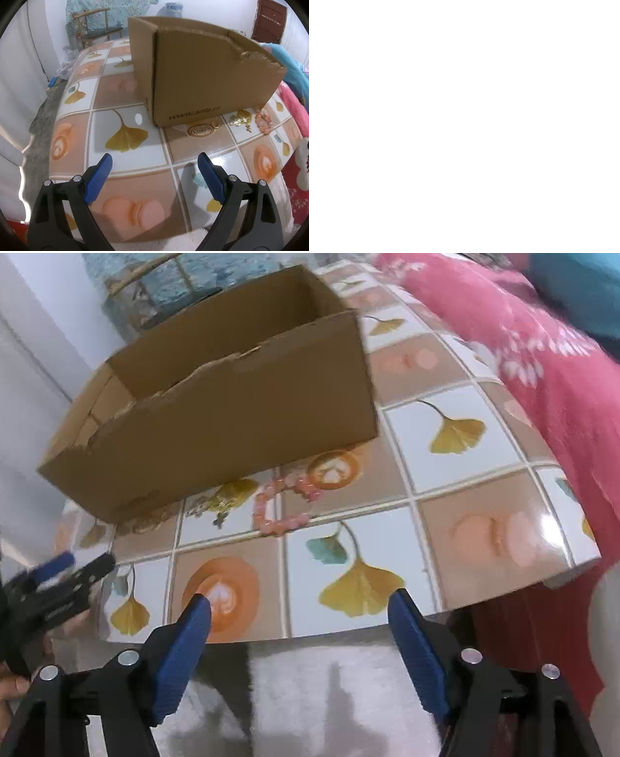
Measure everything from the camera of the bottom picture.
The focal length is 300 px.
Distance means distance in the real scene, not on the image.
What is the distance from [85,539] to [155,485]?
0.473 ft

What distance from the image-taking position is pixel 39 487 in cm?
98.4

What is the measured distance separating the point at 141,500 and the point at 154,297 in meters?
1.887

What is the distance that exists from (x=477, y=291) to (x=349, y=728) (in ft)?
1.640

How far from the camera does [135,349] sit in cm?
32.3

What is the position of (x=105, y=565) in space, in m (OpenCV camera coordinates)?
(-0.184, 0.052, 0.223)

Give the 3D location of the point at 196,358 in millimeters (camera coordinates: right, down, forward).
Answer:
(-153, -203, 360)

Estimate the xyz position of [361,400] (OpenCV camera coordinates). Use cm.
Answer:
(3.7, -7.5, 20.7)

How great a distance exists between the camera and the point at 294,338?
16.1 centimetres

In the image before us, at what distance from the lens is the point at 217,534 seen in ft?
0.755

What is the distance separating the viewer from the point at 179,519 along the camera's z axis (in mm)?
251

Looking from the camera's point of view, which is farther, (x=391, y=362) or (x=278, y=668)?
(x=391, y=362)

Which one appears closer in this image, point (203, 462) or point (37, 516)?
point (203, 462)

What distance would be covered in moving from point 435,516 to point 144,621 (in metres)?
0.230

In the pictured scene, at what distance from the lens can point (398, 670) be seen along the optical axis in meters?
0.143

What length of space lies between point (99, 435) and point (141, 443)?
1.42 inches

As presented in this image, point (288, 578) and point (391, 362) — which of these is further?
point (391, 362)

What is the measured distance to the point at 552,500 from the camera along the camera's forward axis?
6.16 inches

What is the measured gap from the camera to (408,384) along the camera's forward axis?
254 millimetres

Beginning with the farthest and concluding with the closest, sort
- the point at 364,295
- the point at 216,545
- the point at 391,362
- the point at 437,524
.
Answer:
the point at 364,295 → the point at 391,362 → the point at 216,545 → the point at 437,524

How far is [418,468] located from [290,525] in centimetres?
10.0

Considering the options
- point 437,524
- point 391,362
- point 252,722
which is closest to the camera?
point 252,722

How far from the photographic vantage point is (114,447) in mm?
200
